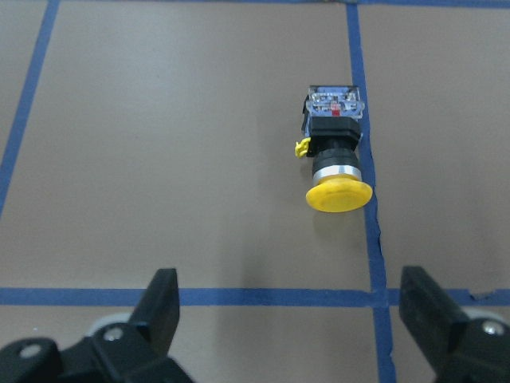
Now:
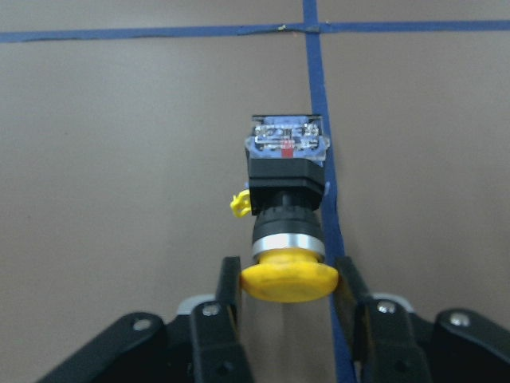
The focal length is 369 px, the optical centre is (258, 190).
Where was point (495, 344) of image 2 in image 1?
on the gripper
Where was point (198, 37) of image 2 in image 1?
out of view
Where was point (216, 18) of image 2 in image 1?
out of view
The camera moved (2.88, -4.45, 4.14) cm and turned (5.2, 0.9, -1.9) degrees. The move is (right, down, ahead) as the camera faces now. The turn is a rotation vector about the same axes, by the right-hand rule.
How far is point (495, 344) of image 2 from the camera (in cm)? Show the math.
In image 1: it moves with the camera, so can't triangulate
Estimated depth ≈ 9.4 cm
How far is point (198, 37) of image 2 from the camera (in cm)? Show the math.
In image 1: out of view, so can't triangulate
Estimated depth ≈ 27.3 cm
